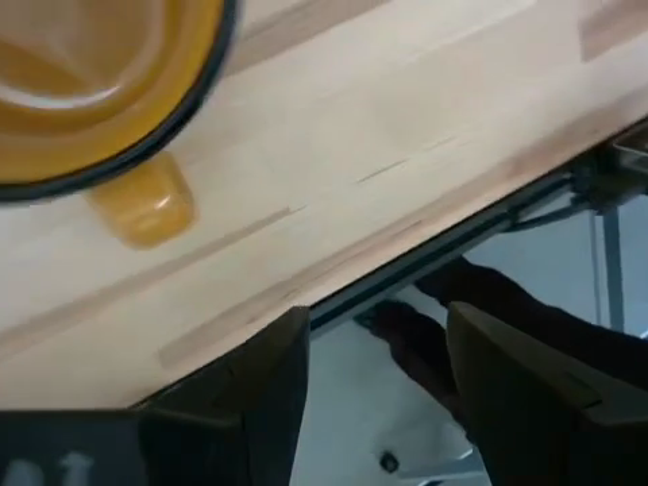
How much should the hand move up or down, in its own frame, to line up with the mug at (49,74) (centimetres)?
=> 6.1 centimeters up
The mug at (49,74), relative to the gripper: left side or right side?
=> left
Estimate how much forward motion is left before the fingertips draw level with the mug at (49,74). (Unit: centimetres)
=> 8.0 centimeters
